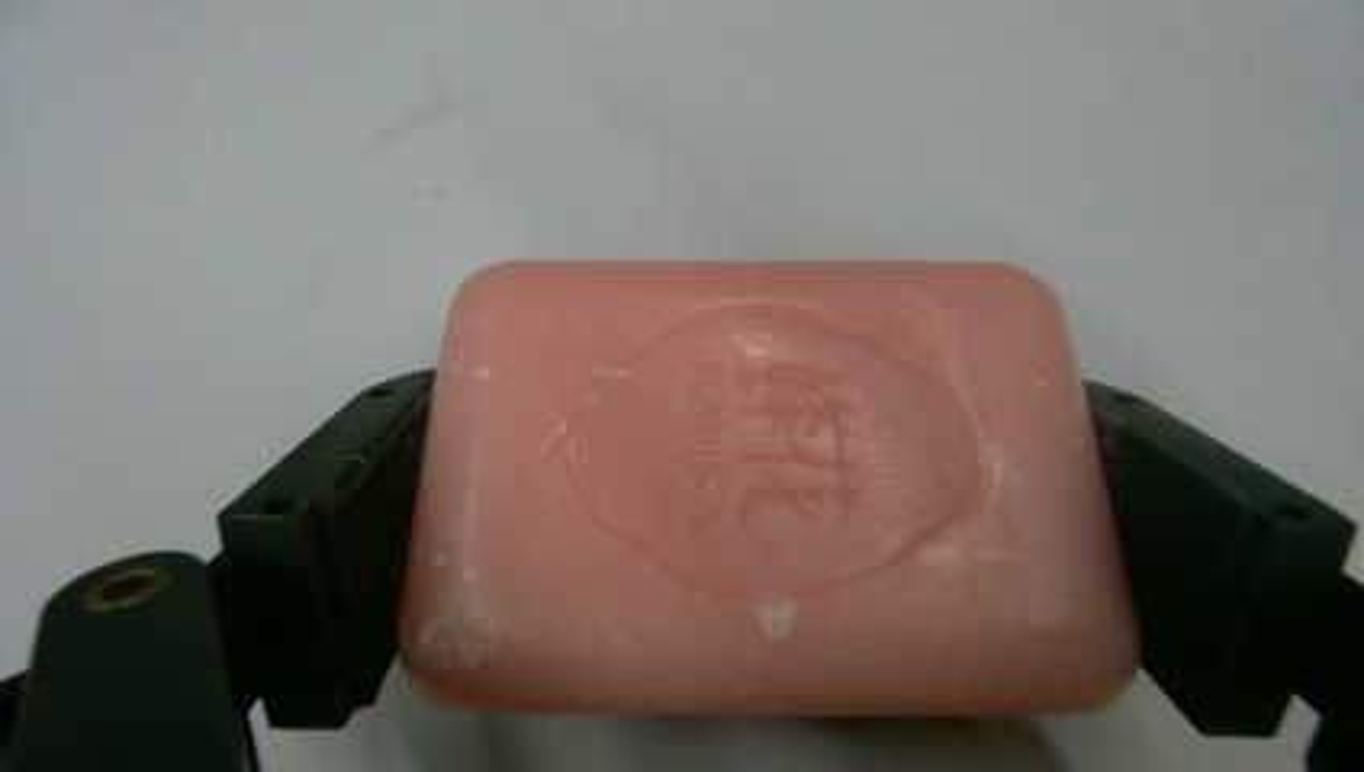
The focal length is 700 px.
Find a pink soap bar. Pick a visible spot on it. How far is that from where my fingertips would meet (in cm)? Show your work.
Where the fingertips would meet: pixel (735, 439), depth: about 11.2 cm
Pink soap bar: pixel (764, 500), depth: about 7.4 cm
Forward = object depth - fingertip depth = 7.4 - 11.2 = -3.8 cm
Right of the fingertips: about 0.0 cm
Down from the fingertips: about 0.4 cm
Straight-line distance = sqrt(forward^2 + right^2 + down^2) = sqrt((-3.8)^2 + 0.0^2 + 0.4^2) = 3.8 cm
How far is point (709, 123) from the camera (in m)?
0.13
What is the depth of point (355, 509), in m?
0.07
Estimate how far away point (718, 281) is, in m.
0.09
